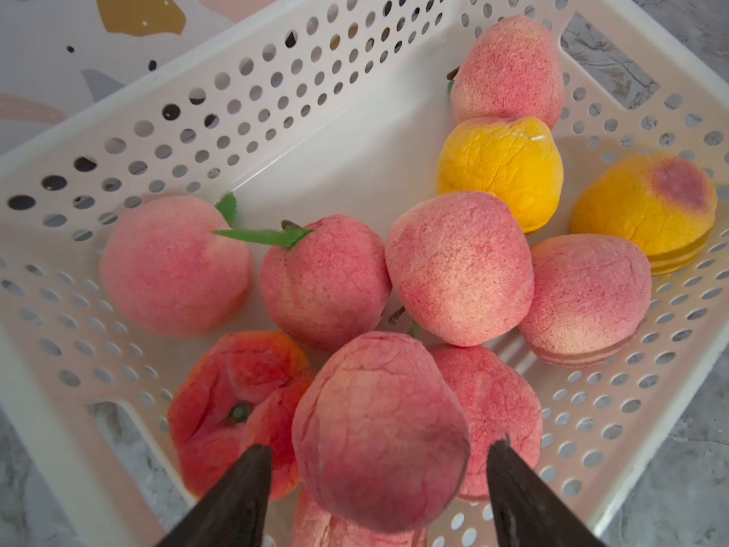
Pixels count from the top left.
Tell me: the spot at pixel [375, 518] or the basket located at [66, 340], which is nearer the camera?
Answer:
Looks like the spot at pixel [375, 518].
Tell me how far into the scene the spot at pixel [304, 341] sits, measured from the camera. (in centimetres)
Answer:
It's 15.0cm away.
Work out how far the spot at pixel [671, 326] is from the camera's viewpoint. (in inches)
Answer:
It's roughly 5.6in from the lens.
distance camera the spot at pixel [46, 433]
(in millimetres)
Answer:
I'd say 113mm.
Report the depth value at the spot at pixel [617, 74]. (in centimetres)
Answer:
It's roughly 26.7cm from the lens.
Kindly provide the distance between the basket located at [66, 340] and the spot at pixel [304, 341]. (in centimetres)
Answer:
Straight line: 11.0cm.
